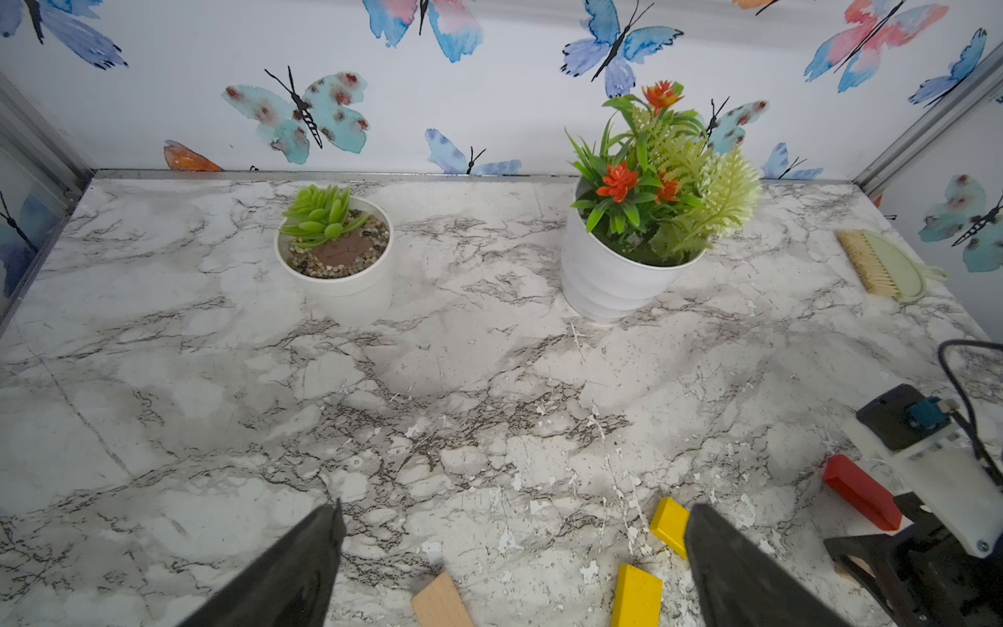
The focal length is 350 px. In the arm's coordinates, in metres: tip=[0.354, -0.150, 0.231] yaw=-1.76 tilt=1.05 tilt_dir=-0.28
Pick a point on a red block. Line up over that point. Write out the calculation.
Red block: at (848, 479)
Spot straight below the gripper: (460, 548)
Offset right in the picture ~ 0.356 m
Offset up in the picture ~ 0.051 m
Picture right, in the arm's axes = (cos(yaw), sin(yaw)) = (cos(-1.76), sin(-1.76)) = (-0.188, -0.982)
Picture up, in the arm's axes = (-sin(yaw), cos(yaw)) = (0.982, -0.188)
Move = offset right * picture right + offset up * picture up = 0.356 * (-0.188, -0.982) + 0.051 * (0.982, -0.188) = (-0.017, -0.359) m
New position = tip + move = (0.354, -0.150) + (-0.017, -0.359) = (0.337, -0.509) m
Length of the move = sqrt((-0.017)**2 + (-0.359)**2) = 0.359 m
Lined up to begin with (within 0.02 m)? 0.359 >= 0.02, so no
